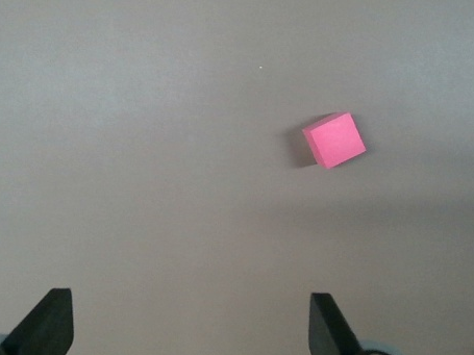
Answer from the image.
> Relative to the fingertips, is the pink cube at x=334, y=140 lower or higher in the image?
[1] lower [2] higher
2
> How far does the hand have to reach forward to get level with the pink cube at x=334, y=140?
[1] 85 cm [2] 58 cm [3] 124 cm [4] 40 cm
4
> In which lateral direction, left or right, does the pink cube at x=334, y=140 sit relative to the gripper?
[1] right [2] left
1
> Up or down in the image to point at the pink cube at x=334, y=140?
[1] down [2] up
2
